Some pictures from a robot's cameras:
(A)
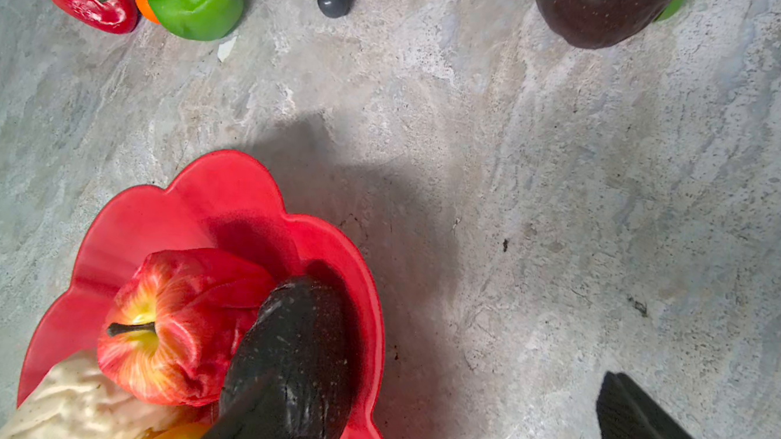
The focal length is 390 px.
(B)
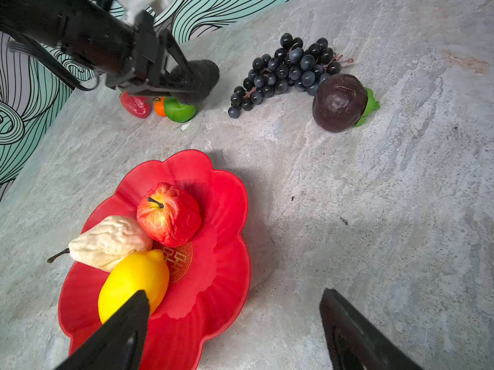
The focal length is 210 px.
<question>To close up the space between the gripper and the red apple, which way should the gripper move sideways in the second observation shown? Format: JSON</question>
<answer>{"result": "left"}</answer>
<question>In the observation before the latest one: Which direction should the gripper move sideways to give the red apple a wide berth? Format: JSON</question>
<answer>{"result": "right"}</answer>
